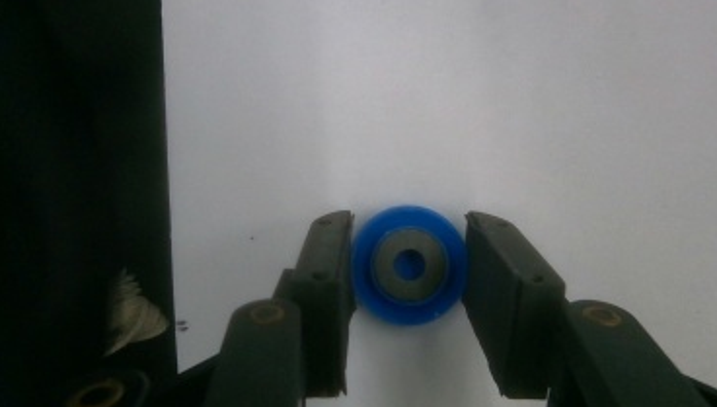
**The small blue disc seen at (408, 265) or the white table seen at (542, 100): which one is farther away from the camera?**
The white table.

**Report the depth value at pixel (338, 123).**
11.6 cm.

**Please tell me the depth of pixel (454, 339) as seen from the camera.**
11.0 cm.

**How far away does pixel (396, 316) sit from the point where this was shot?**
8.8 cm.

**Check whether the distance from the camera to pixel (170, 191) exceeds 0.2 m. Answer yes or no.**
No.

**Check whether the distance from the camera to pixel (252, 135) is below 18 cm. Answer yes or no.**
Yes.

